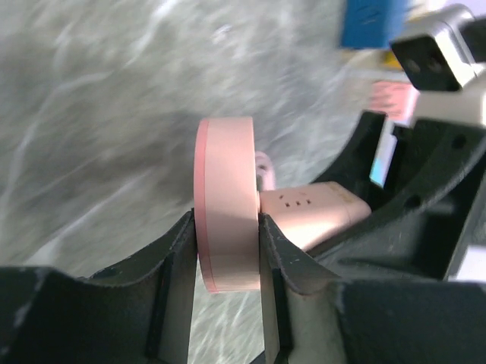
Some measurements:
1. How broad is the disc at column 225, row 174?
0.028 m
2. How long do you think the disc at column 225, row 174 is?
0.086 m
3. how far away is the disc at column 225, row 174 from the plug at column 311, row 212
0.057 m
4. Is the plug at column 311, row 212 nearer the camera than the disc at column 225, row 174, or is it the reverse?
the disc
